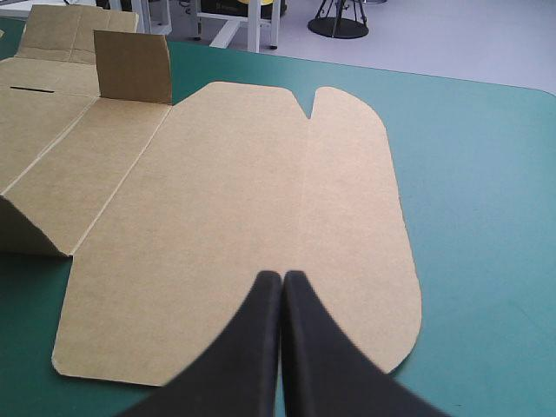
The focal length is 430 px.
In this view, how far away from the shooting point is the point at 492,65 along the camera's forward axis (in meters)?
2.87

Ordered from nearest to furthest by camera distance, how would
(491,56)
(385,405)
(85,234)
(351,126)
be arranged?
(385,405) < (85,234) < (351,126) < (491,56)

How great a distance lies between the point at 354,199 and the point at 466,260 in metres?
0.12

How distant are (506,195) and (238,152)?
0.961 feet

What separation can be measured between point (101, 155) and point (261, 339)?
414 mm

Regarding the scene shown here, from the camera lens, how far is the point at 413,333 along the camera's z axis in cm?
31.5

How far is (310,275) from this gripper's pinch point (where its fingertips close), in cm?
23.1

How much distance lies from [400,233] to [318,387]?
351 millimetres

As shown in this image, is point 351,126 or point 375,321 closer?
point 375,321

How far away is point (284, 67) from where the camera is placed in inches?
26.94

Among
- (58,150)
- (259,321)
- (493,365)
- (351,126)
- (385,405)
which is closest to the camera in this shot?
(385,405)

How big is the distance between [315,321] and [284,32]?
3.25 m

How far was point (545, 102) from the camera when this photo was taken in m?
0.66

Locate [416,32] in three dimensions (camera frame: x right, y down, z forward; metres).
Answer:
(1.062, -1.187, 3.294)

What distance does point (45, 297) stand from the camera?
0.31 m

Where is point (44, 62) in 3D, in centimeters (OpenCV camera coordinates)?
(-33.1, -18.0, 61.7)

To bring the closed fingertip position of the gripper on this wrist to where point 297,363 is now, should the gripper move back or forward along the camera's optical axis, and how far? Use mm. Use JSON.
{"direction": "back", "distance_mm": 46}

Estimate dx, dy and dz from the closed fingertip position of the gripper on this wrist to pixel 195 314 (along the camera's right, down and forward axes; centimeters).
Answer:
(-6.0, 5.9, 18.7)

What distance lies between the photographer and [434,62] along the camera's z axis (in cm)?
284.1

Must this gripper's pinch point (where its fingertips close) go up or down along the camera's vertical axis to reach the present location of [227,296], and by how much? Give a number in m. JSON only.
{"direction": "down", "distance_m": 0.050}

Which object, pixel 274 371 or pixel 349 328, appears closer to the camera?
pixel 274 371

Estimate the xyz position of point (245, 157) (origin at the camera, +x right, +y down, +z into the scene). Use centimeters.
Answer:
(-3.5, -3.4, 47.6)

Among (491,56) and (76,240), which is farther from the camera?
(491,56)

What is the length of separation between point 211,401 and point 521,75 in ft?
10.60

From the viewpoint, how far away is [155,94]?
540mm

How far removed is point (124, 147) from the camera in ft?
1.53

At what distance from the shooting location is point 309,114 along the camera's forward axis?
571mm
